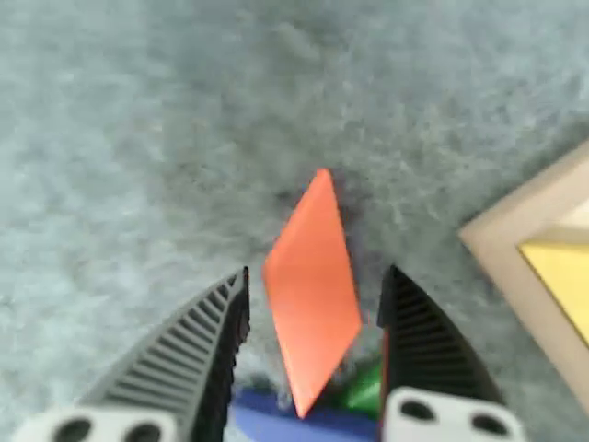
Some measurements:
what depth is pixel (x=274, y=392) at
Use m. -> 0.142
In this picture, how far from the camera is pixel (x=439, y=30) in m? -> 0.108
How far is the orange parallelogram at (x=312, y=285) from me, looking through this camera in m? -> 0.113
what is distance of pixel (x=59, y=240) to the camera
Use m. -> 0.133
Distance between the orange parallelogram at (x=312, y=285) and pixel (x=401, y=321) please
Use m. -> 0.026
What's the depth of pixel (x=360, y=275) in this frame in m? -> 0.129
Does pixel (x=31, y=54) fall at a range of less than 0.08 m from the camera? (yes/no) -> no
camera to pixel (x=401, y=321) distance pls
Use m. -> 0.100
